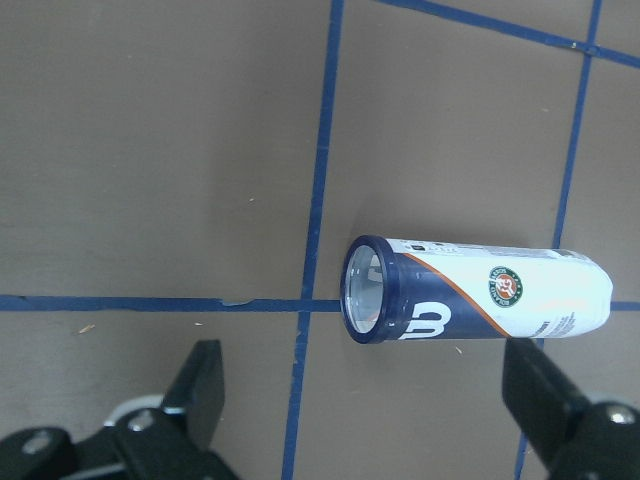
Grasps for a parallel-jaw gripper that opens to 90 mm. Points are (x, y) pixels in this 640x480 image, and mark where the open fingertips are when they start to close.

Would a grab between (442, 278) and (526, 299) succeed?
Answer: No

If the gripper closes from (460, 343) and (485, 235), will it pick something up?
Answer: Yes

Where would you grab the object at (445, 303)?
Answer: [[479, 343], [493, 234]]

